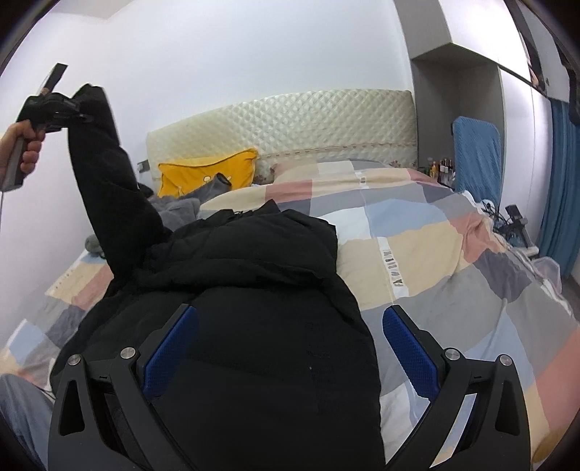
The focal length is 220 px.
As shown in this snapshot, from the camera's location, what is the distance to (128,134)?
4.116ft

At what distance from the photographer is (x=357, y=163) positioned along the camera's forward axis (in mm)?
1002

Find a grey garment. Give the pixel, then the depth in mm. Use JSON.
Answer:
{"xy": [181, 210], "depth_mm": 747}

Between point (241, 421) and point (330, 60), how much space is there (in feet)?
4.984

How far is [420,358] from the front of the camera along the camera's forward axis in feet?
0.217

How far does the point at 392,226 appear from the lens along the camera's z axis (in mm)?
570

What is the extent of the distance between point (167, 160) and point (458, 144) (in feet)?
5.391

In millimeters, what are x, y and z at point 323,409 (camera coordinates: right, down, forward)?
(36, 170, 178)

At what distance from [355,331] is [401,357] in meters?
0.212

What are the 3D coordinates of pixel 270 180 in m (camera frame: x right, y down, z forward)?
(-0.097, -0.355, 1.271)

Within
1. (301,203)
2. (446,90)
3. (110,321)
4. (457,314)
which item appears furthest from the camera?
(446,90)

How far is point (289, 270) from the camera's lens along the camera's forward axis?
35.8 cm

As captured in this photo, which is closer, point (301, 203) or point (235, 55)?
point (301, 203)

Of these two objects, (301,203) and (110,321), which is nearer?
(110,321)

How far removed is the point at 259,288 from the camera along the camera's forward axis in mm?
361

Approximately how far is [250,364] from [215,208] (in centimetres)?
72.5

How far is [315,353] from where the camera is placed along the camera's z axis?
25.4 centimetres

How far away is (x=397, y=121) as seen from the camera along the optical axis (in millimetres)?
1046
